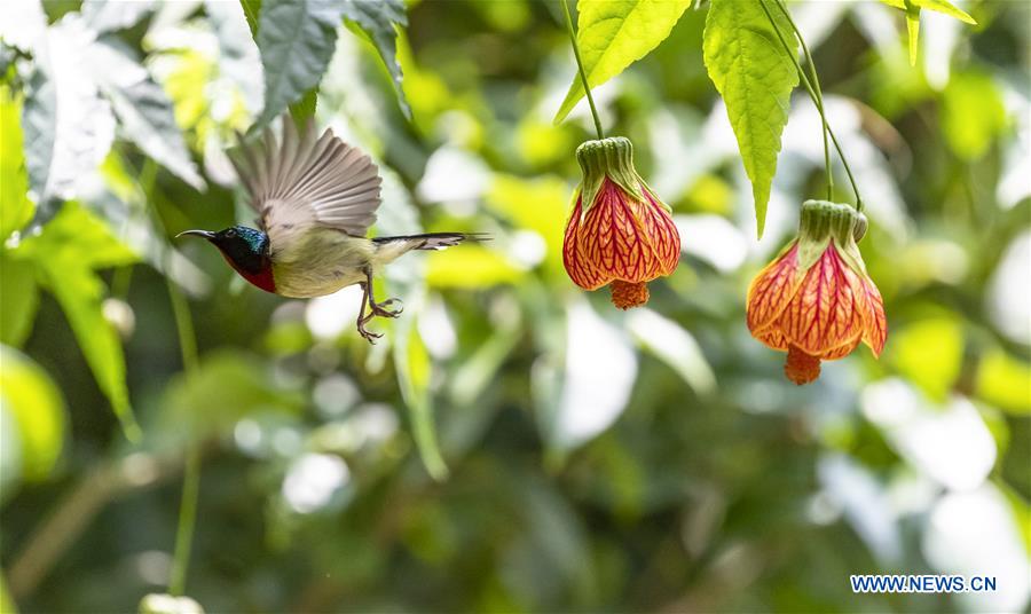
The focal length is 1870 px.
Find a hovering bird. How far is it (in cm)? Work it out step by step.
Position in the image: (314, 221)
Edge pixels: (231, 159), (399, 301)
Apparent span = √((399 - 231)² + (301 - 159)²) = 220 px
Physical span ≈ 5.7 cm
Depth = focal length · physical span / apparent span = 1870 · 5.7 / 220 = 48.5 cm
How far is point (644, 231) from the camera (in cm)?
50.2
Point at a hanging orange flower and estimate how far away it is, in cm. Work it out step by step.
Position in the image: (817, 294)
Edge pixels: (799, 384), (835, 203)
Apparent span = √((835 - 799)² + (384 - 203)²) = 185 px
Physical span ≈ 5.1 cm
Depth = focal length · physical span / apparent span = 1870 · 5.1 / 185 = 51.6 cm
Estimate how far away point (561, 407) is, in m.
0.840
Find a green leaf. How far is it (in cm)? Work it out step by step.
Position in the image: (86, 296)
Edge pixels: (61, 211), (132, 440)
Apparent span = √((132 - 61)² + (440 - 211)²) = 240 px
Physical span ≈ 8.6 cm
Depth = focal length · physical span / apparent span = 1870 · 8.6 / 240 = 67.0 cm
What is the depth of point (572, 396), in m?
0.841
